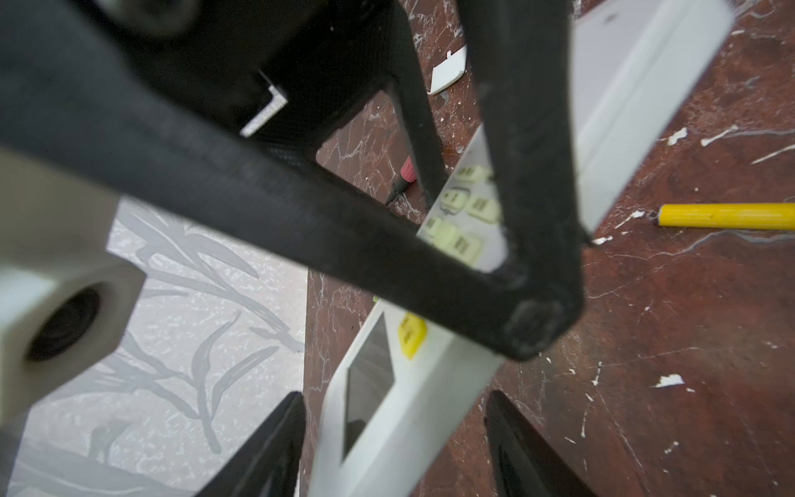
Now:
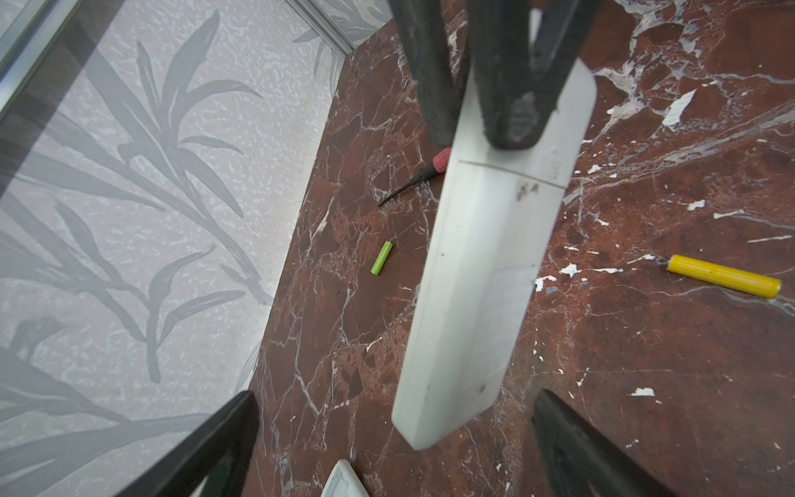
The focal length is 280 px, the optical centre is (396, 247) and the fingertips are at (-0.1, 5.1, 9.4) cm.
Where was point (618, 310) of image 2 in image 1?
[618, 286]
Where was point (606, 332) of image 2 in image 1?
[611, 315]
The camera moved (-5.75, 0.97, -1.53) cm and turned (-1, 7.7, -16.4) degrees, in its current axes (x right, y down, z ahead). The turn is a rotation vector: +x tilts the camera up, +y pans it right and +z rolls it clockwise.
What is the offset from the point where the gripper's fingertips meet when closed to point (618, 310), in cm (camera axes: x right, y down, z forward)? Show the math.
Same point in image 1: (618, 286)
Lens distortion: small
Without the rotation = (618, 286) rotated by (1, -7.7, 16.4) degrees = (545, 329)
Shift in x = 545 - 618 = -73 px
Pixels from centre = 545 - 396 = 149 px
Depth = (focal length * move right - pixels from centre * move ahead) / shift = (280 * (-5.75) - 149 * (-1.53)) / (-73) = (-1610 - (-227.97)) / (-73) = -1382.03 / (-73) = 18.9 cm
Right of the camera ~ 15.0 cm
Down from the camera ~ 4.0 cm
Offset = (right, down, depth) - fingertips = (15.0, 4.0, 18.9) - (-0.1, 5.1, 9.4) = (15.1, -1.1, 9.5) cm
Between the fingers? no
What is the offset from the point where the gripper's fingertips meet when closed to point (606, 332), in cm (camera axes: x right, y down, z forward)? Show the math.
Same point in image 1: (611, 315)
Lens distortion: small
Without the rotation = (611, 315) rotated by (1, -7.7, 16.4) degrees = (532, 352)
Shift in x = 532 - 606 = -74 px
Pixels from centre = 532 - 396 = 136 px
Depth = (focal length * move right - pixels from centre * move ahead) / shift = (280 * (-5.75) - 136 * (-1.53)) / (-74) = (-1610 - (-208.08)) / (-74) = -1401.92 / (-74) = 18.9 cm
Right of the camera ~ 14.2 cm
Down from the camera ~ 5.4 cm
Offset = (right, down, depth) - fingertips = (14.2, 5.4, 18.9) - (-0.1, 5.1, 9.4) = (14.3, 0.3, 9.5) cm
Between the fingers? no
